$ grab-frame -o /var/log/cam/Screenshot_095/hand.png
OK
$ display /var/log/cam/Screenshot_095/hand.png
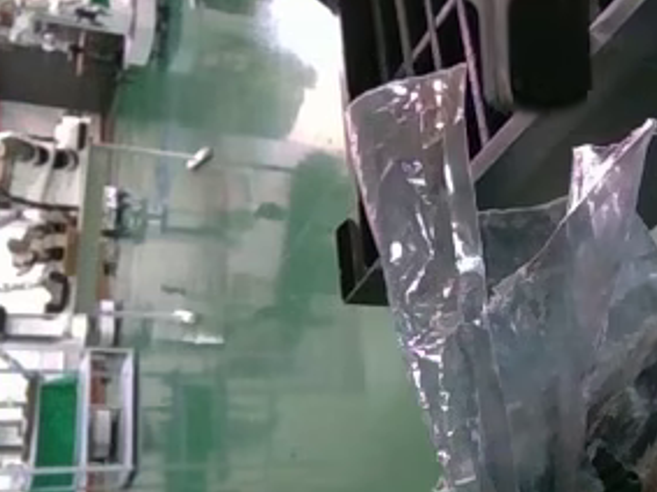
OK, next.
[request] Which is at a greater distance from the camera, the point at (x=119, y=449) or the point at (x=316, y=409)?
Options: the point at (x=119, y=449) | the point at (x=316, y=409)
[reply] the point at (x=119, y=449)
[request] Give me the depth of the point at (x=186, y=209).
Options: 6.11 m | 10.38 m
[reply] 6.11 m
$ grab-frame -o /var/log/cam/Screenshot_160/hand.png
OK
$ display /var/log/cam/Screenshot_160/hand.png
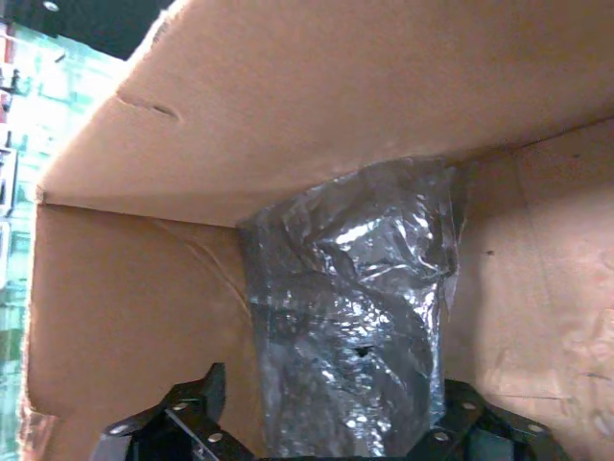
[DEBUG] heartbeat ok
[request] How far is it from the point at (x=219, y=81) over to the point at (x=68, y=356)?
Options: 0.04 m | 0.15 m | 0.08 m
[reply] 0.15 m
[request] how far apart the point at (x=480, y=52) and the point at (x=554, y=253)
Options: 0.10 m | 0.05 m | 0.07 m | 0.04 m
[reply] 0.10 m
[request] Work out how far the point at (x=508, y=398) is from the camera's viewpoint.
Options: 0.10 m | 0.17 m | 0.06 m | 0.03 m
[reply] 0.17 m
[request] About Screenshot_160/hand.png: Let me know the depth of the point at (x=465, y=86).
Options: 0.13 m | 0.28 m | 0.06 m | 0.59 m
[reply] 0.13 m
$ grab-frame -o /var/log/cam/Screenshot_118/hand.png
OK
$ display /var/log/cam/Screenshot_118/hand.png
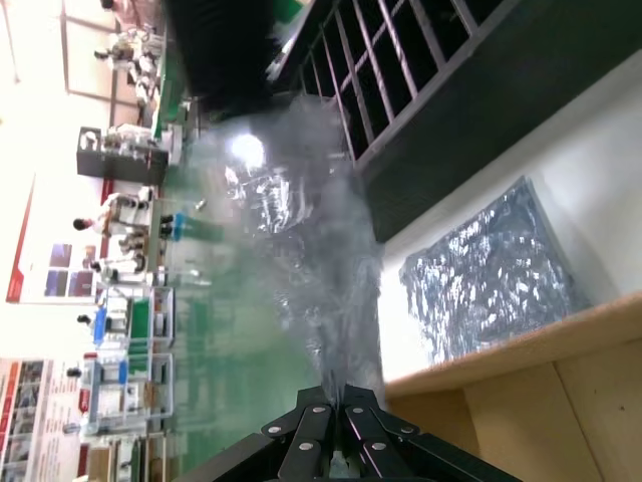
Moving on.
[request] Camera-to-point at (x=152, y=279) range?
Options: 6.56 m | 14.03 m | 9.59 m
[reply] 6.56 m
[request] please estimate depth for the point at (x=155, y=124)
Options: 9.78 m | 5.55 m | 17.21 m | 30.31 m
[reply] 5.55 m
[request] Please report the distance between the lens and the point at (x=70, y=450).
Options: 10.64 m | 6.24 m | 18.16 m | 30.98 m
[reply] 6.24 m
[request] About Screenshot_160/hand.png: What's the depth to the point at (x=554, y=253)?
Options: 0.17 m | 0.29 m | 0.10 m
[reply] 0.17 m
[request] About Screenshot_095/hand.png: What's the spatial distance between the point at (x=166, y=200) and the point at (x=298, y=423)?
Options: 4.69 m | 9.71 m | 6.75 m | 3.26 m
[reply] 3.26 m
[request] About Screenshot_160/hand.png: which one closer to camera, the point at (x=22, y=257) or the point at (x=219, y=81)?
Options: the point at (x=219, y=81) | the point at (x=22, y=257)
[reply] the point at (x=219, y=81)
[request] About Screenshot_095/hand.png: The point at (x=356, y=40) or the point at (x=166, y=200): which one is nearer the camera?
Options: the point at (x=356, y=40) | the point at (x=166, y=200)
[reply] the point at (x=356, y=40)
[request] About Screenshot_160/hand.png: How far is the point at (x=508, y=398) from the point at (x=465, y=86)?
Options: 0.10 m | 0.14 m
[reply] 0.14 m
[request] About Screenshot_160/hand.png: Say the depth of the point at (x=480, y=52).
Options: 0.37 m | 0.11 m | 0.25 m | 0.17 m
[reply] 0.11 m
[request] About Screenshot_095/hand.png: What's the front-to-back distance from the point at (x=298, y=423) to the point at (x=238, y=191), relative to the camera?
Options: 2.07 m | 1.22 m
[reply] 1.22 m
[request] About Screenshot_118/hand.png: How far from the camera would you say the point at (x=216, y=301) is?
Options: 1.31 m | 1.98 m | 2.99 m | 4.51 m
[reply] 4.51 m
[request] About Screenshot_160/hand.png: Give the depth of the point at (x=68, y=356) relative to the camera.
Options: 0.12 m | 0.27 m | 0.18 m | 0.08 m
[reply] 0.18 m
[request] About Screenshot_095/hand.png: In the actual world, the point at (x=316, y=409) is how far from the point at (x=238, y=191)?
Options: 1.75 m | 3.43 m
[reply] 1.75 m
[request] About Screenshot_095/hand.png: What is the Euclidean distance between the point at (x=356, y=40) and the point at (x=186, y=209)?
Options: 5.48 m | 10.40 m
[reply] 5.48 m
